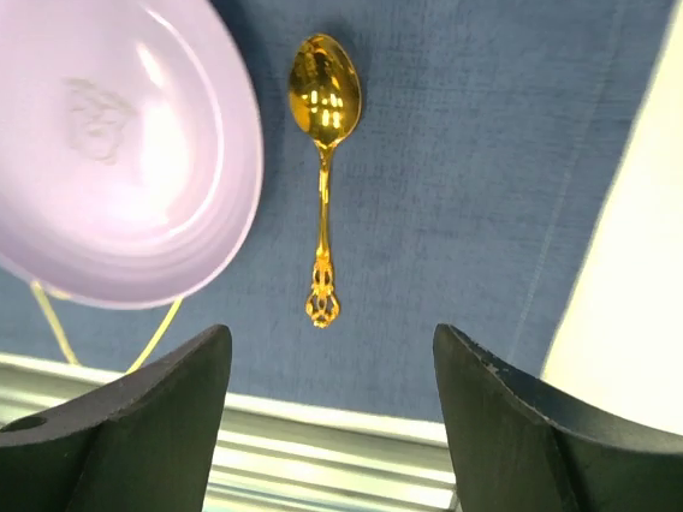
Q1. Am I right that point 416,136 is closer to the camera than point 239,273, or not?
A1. yes

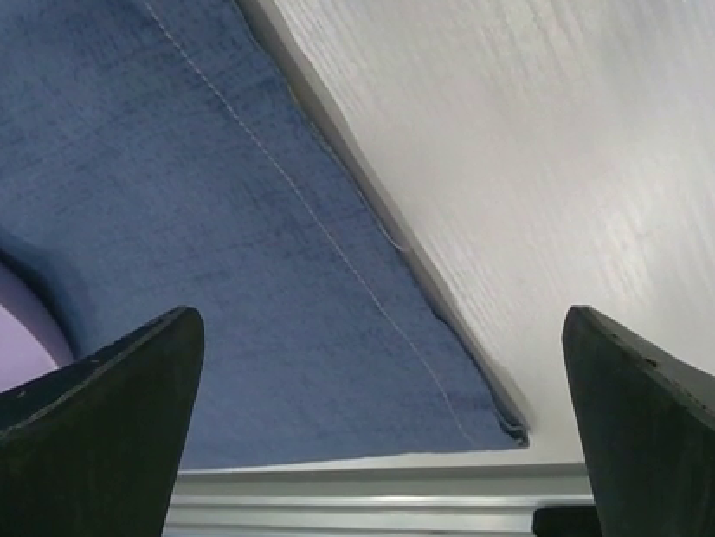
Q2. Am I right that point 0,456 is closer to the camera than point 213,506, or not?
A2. yes

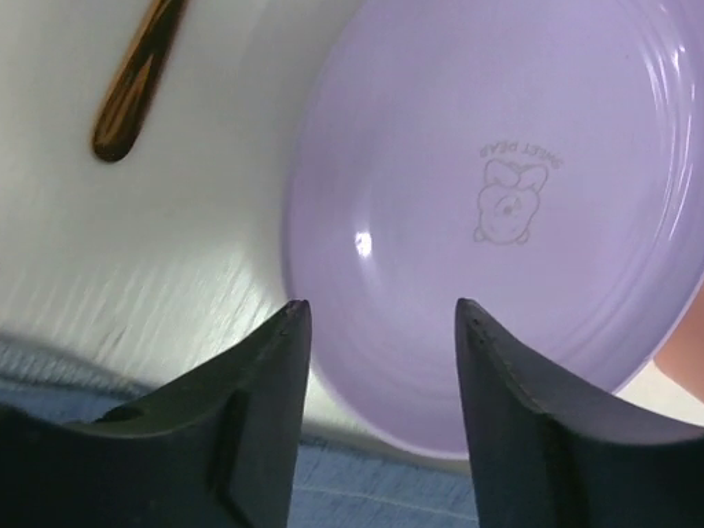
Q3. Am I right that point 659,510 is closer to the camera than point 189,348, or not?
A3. yes

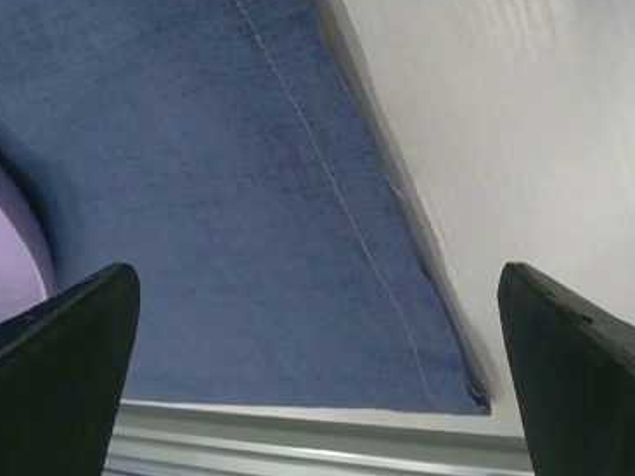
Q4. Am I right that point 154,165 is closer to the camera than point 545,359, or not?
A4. no

